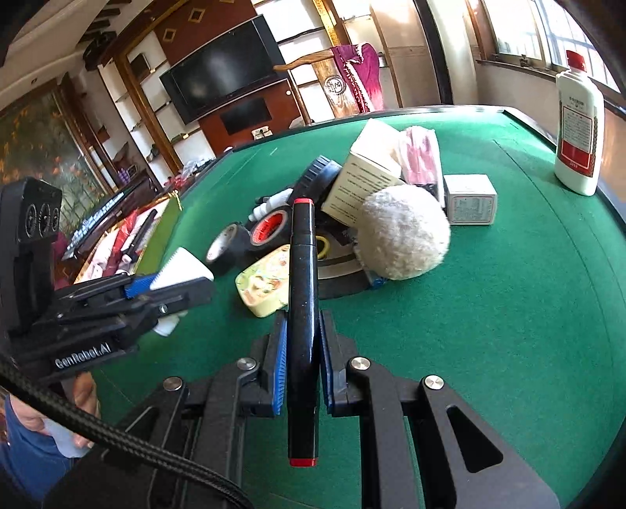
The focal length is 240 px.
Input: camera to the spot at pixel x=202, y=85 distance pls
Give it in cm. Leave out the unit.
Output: 170
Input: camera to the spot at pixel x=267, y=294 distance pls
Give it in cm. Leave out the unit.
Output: 18
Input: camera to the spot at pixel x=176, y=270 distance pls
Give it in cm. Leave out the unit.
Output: 14
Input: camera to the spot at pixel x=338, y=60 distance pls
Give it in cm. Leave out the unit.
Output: 81
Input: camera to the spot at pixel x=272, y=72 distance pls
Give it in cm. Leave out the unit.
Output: 156
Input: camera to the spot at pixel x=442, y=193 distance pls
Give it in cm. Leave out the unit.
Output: 16
